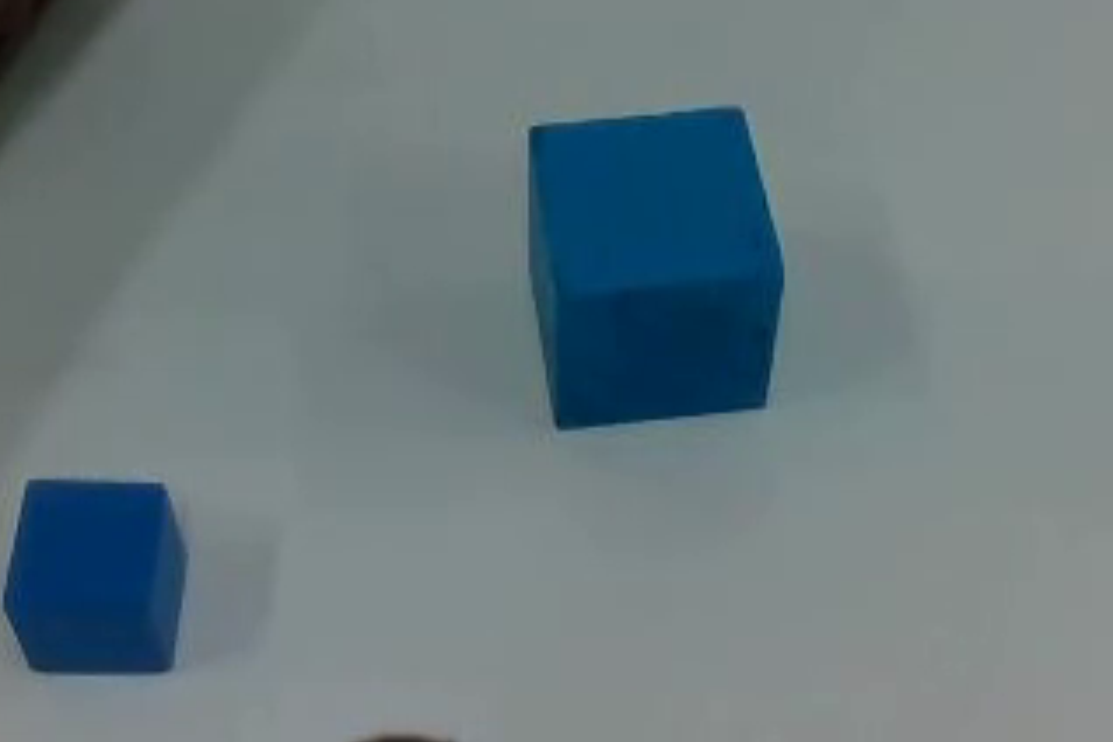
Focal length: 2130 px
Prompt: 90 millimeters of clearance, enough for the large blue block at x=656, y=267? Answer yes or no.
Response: yes

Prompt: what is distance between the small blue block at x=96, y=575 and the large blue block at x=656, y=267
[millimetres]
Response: 131

